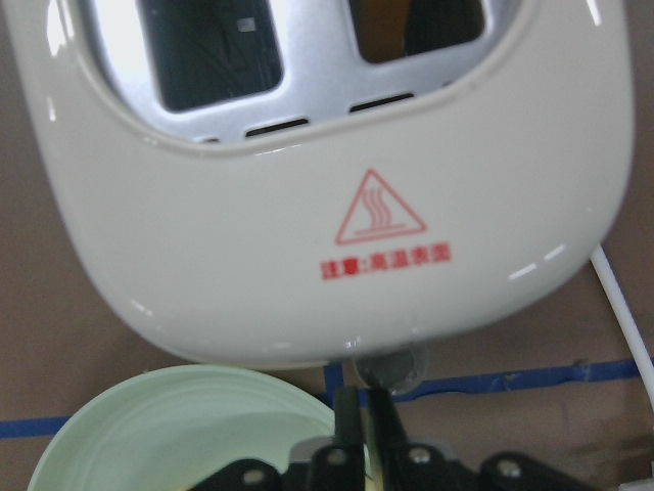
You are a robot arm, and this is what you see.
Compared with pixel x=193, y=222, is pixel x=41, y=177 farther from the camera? yes
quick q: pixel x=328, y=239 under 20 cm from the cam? yes
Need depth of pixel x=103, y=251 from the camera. 9.7 cm
